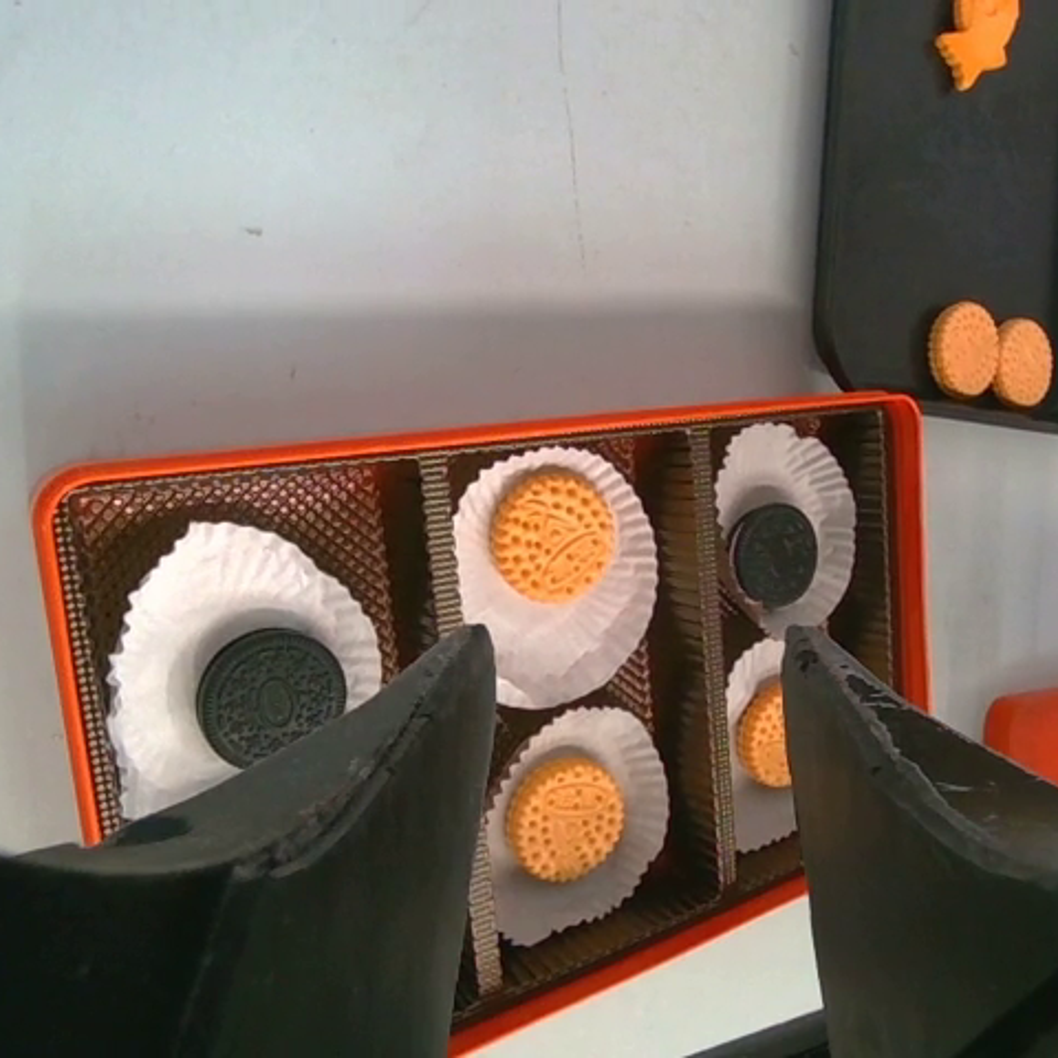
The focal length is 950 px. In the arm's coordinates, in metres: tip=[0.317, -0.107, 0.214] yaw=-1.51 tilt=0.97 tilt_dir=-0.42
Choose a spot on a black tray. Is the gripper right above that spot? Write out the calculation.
Black tray: at (981, 181)
Spot straight below the gripper: (316, 561)
Offset right in the picture: about 0.349 m
Offset up in the picture: about 0.180 m
Picture right, in the arm's axes = (cos(yaw), sin(yaw)) = (cos(-1.51), sin(-1.51)) = (0.061, -0.998)
Picture up, in the arm's axes = (-sin(yaw), cos(yaw)) = (0.998, 0.061)
Move = offset right * picture right + offset up * picture up = 0.349 * (0.061, -0.998) + 0.180 * (0.998, 0.061) = (0.201, -0.337) m
Target = tip + move = (0.317, -0.107) + (0.201, -0.337) = (0.518, -0.444) m
Length of the move = sqrt(0.201^2 + (-0.337)^2) = 0.392 m
Lined up (within 0.02 m)? 0.392 >= 0.02, so no
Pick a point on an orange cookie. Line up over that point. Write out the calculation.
Orange cookie: at (567, 803)
Spot straight below the gripper: (316, 561)
Offset right in the picture: about 0.093 m
Offset up in the picture: about -0.099 m
Picture right, in the arm's axes = (cos(yaw), sin(yaw)) = (cos(-1.51), sin(-1.51)) = (0.061, -0.998)
Picture up, in the arm's axes = (-sin(yaw), cos(yaw)) = (0.998, 0.061)
Move = offset right * picture right + offset up * picture up = 0.093 * (0.061, -0.998) + (-0.099) * (0.998, 0.061) = (-0.093, -0.099) m
Target = tip + move = (0.317, -0.107) + (-0.093, -0.099) = (0.224, -0.206) m
Length of the move = sqrt((-0.093)^2 + (-0.099)^2) = 0.136 m
Lined up before moving (within 0.02 m)? 0.136 >= 0.02, so no
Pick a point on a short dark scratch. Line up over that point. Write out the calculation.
Short dark scratch: at (567, 115)
Spot straight below the gripper: (316, 561)
Offset right in the picture: about 0.100 m
Offset up in the picture: about 0.164 m
Picture right, in the arm's axes = (cos(yaw), sin(yaw)) = (cos(-1.51), sin(-1.51)) = (0.061, -0.998)
Picture up, in the arm's axes = (-sin(yaw), cos(yaw)) = (0.998, 0.061)
Move = offset right * picture right + offset up * picture up = 0.100 * (0.061, -0.998) + 0.164 * (0.998, 0.061) = (0.170, -0.090) m
Target = tip + move = (0.317, -0.107) + (0.170, -0.090) = (0.487, -0.197) m
Length of the move = sqrt(0.170^2 + (-0.090)^2) = 0.192 m
Lined up before moving (within 0.02 m)? 0.192 >= 0.02, so no
